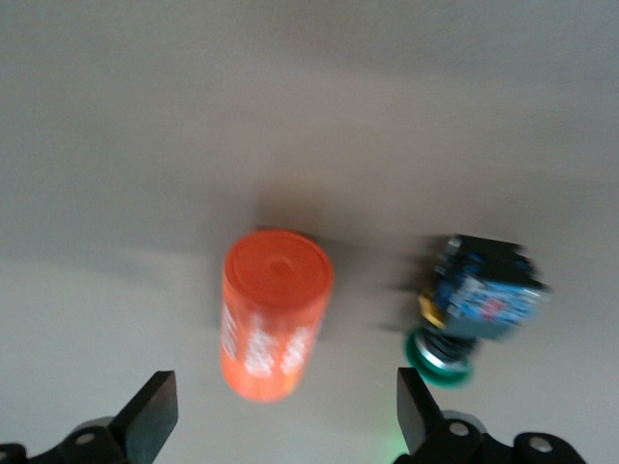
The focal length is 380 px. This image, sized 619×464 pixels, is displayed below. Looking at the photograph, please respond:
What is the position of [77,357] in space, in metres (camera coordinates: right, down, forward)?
(-0.160, 0.082, 0.253)

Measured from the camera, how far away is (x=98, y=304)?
0.697 feet

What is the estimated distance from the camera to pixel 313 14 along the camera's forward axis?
112 millimetres

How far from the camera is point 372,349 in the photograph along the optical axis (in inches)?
9.34

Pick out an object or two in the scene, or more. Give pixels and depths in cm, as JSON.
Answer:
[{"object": "button", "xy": [474, 310], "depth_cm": 16.3}, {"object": "cylinder", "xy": [276, 314], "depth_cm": 14.6}]

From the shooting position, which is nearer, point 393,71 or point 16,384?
point 393,71

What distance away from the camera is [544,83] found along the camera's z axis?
0.405 feet

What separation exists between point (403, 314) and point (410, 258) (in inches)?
1.80

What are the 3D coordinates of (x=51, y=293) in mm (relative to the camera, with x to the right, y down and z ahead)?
(-145, 32, 207)

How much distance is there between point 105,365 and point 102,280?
0.097m

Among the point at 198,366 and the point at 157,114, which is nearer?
the point at 157,114

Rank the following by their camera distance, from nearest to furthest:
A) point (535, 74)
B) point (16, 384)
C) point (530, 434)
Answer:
point (530, 434) < point (535, 74) < point (16, 384)

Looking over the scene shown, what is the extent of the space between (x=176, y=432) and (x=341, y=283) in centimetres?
25.4

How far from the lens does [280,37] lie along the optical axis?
0.116m

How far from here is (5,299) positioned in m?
0.211

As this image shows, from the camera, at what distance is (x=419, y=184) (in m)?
0.152

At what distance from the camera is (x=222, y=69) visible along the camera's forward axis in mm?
123

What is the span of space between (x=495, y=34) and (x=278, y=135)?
0.077 m
